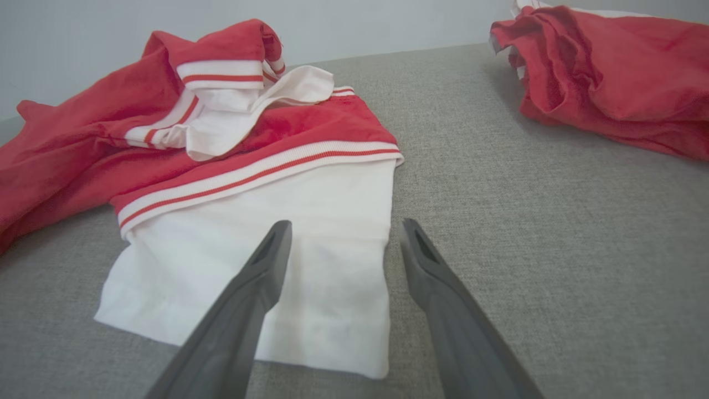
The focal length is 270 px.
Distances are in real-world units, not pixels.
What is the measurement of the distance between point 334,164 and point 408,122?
0.076 meters

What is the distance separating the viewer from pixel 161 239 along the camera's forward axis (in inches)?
5.49

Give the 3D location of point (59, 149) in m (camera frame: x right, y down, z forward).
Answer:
(-0.162, -0.039, 0.142)

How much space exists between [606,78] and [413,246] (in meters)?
0.142

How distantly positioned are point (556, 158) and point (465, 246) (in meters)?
0.087

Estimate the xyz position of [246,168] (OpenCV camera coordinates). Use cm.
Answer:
(-6.2, -2.9, 15.4)

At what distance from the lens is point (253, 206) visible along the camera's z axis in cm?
14.6

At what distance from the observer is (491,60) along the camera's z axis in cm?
26.6

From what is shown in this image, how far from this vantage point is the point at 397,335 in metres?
0.107

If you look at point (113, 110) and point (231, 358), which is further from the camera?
point (113, 110)

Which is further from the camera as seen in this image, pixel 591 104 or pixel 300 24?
pixel 300 24

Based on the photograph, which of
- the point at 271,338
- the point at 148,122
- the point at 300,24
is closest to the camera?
the point at 271,338

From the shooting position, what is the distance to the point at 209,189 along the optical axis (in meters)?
0.148

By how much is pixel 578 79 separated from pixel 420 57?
0.180 meters

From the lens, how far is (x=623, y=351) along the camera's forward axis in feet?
0.310

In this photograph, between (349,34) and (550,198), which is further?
(349,34)

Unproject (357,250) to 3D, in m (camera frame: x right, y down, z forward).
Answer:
(0.001, 0.014, 0.128)

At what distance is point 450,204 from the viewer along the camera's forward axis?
14.2 cm

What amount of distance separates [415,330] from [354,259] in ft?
0.129

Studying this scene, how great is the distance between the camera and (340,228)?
0.137 meters

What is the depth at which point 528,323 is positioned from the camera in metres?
0.104

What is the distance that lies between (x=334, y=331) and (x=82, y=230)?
169 millimetres

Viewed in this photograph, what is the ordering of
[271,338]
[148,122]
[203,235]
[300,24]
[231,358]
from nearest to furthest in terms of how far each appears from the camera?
1. [231,358]
2. [271,338]
3. [203,235]
4. [148,122]
5. [300,24]
